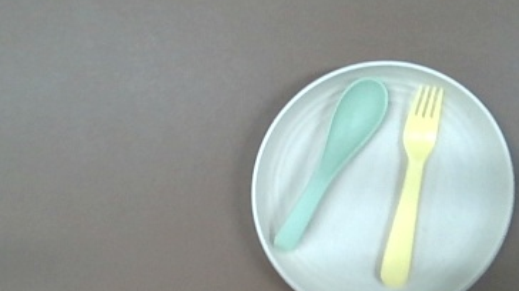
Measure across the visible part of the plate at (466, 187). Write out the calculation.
Actual size ~ 20.3 cm
Edge pixels: (251, 191), (514, 191)
Apparent size = 514 - 251 = 263 px
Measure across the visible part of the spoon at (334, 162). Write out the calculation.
Actual size ~ 14.4 cm
Edge pixels: (292, 248), (376, 80)
Apparent size = sqrt((376 - 292)**2 + (248 - 80)**2) = 188 px
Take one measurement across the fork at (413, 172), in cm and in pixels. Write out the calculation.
Actual size ~ 16.1 cm
Edge pixels: (394, 287), (428, 86)
Apparent size = sqrt((428 - 394)**2 + (287 - 86)**2) = 204 px
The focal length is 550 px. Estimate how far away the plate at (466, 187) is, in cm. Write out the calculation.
Depth = focal length * actual size / apparent size = 550 * 20.3 / 263 = 42.5 cm
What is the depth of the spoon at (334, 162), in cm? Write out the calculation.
Depth = focal length * actual size / apparent size = 550 * 14.4 / 188 = 42.1 cm
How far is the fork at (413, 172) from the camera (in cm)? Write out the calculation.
Depth = focal length * actual size / apparent size = 550 * 16.1 / 204 = 43.4 cm
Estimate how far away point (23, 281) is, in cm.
46.4
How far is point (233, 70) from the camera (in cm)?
43.3
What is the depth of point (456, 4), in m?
0.422
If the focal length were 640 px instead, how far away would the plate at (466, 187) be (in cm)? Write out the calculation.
Depth = focal length * actual size / apparent size = 640 * 20.3 / 263 = 49.4 cm
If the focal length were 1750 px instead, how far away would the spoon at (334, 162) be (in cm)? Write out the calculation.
Depth = focal length * actual size / apparent size = 1750 * 14.4 / 188 = 134.0 cm
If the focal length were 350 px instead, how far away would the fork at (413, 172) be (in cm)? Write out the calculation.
Depth = focal length * actual size / apparent size = 350 * 16.1 / 204 = 27.6 cm
